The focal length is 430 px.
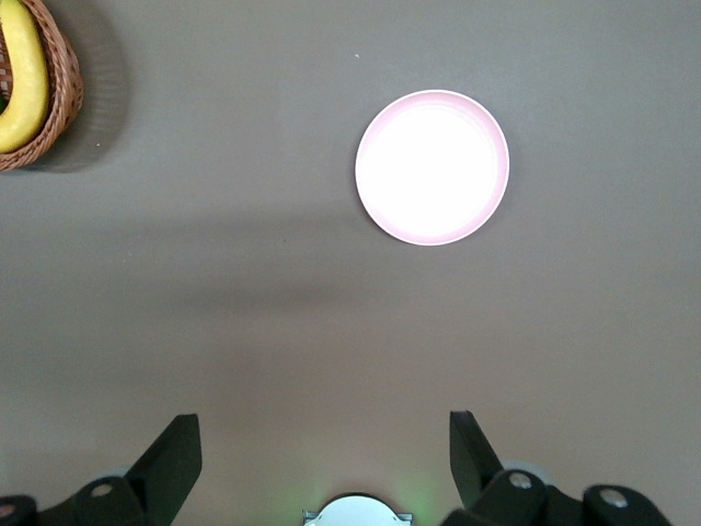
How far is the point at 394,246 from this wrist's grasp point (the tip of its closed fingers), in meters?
0.447

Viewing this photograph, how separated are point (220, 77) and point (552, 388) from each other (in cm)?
65.0

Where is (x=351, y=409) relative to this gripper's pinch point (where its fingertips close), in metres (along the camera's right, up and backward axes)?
(0.008, -0.167, -0.501)

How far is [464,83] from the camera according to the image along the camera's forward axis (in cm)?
54.0

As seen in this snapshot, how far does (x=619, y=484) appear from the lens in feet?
2.220

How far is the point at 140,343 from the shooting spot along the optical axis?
0.655 m

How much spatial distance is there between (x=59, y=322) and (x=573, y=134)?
79.4 centimetres

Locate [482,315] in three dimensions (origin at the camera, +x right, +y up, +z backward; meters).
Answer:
(0.188, -0.073, -0.616)

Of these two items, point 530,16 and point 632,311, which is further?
point 632,311

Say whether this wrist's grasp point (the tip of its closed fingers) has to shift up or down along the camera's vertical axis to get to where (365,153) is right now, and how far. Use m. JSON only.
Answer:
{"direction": "up", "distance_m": 0.204}

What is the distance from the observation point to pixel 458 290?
0.609 m

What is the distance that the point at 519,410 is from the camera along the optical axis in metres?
0.652

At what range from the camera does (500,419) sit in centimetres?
65.7

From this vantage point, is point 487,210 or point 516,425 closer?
point 487,210

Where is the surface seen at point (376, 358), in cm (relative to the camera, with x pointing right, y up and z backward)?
(3.5, -14.2, -64.1)

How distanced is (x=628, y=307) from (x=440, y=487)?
40.5cm

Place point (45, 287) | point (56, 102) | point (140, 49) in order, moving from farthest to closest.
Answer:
1. point (45, 287)
2. point (140, 49)
3. point (56, 102)

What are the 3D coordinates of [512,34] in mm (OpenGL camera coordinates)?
(198, 286, -523)

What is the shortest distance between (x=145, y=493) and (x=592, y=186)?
0.610 metres

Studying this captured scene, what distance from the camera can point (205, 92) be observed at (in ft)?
1.828

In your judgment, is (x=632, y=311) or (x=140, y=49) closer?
(x=140, y=49)

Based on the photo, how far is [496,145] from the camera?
1.771ft

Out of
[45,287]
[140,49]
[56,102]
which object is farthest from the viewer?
[45,287]

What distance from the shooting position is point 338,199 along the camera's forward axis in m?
0.585

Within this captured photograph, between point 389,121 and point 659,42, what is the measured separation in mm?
343

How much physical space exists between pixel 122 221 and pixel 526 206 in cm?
57.0

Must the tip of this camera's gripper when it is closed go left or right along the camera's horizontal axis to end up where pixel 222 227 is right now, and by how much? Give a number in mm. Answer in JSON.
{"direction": "left", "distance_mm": 174}
